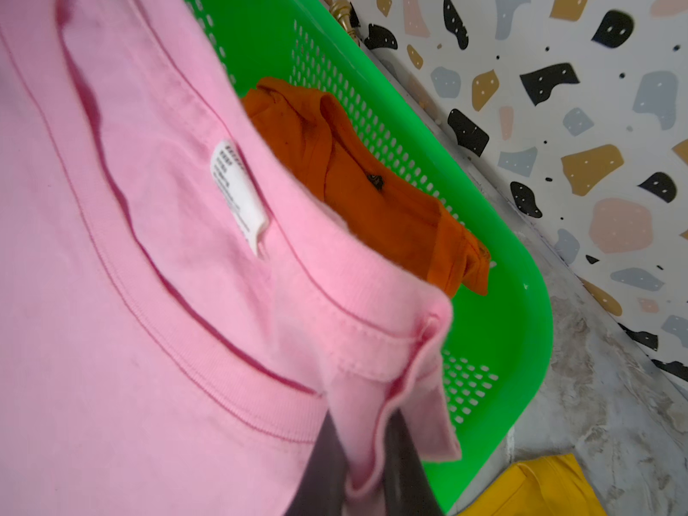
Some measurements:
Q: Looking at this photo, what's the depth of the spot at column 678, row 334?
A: Around 27.3 cm.
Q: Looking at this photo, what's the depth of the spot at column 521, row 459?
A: Around 25.9 cm.
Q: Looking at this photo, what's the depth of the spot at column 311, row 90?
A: Around 25.2 cm.
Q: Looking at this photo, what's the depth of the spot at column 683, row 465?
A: Around 27.0 cm.
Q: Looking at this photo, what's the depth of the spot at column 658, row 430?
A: Around 27.5 cm.
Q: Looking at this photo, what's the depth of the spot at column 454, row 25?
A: Around 26.8 cm.
